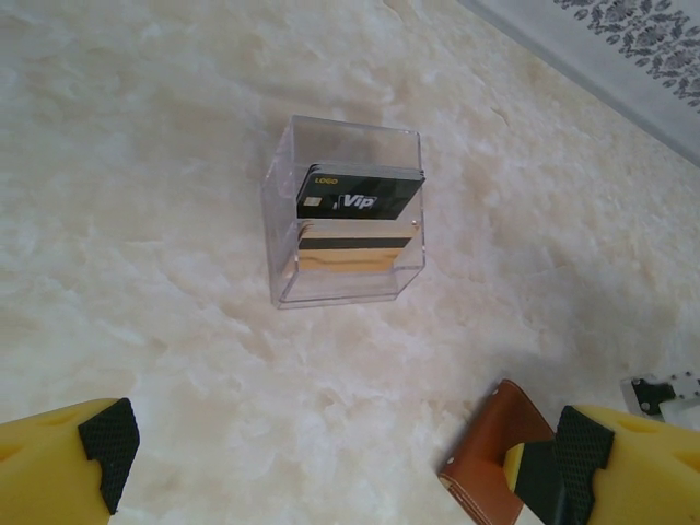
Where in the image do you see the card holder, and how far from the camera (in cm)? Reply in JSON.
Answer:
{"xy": [492, 461], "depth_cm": 34.2}

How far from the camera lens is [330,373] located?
1.040ft

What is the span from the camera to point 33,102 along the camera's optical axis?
0.266 metres

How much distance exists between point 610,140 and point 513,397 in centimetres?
39.0

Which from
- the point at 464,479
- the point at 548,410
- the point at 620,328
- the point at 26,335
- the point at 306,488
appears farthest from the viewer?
the point at 620,328

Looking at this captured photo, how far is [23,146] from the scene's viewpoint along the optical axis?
0.259 metres

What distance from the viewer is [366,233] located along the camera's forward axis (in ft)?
0.960

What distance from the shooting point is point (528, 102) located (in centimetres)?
49.3

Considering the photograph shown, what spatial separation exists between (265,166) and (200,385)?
0.164 metres

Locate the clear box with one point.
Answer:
(345, 213)

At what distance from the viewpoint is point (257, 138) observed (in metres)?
0.330

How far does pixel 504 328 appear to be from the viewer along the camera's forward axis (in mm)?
404

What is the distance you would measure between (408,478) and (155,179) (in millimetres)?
285

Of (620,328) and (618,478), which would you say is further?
(620,328)

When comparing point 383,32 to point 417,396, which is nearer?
point 417,396

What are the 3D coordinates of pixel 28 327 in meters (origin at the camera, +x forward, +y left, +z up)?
(0.241, 0.178, -0.035)

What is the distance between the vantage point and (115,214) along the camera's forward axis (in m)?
0.274

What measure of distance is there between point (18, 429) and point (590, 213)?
1.827 ft

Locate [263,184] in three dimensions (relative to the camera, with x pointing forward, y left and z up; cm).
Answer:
(32.4, 6.0, 6.2)
